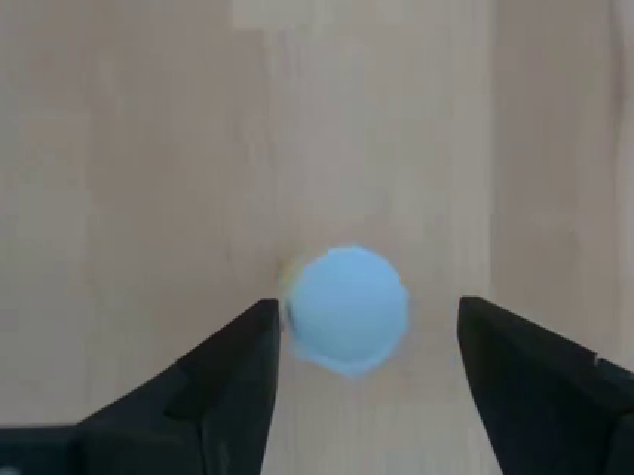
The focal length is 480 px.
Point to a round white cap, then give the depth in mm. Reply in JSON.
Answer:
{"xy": [348, 310], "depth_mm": 119}

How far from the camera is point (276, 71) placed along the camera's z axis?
0.562ft

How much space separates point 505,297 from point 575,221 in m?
0.039

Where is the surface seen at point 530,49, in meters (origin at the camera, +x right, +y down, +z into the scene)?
(0.080, -0.070, 0.176)

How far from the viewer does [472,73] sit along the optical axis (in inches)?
6.88

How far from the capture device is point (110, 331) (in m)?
0.164

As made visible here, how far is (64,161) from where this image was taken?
16.6cm

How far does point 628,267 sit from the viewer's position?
0.174 m

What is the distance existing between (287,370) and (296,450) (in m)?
0.028

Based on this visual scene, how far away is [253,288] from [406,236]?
5.7 cm

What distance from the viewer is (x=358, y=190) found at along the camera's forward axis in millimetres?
170

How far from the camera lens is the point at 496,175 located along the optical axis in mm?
173

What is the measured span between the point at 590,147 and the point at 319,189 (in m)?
0.102

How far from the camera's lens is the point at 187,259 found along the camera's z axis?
0.166 metres

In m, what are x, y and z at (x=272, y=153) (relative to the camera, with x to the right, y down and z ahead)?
(-0.016, -0.030, 0.170)
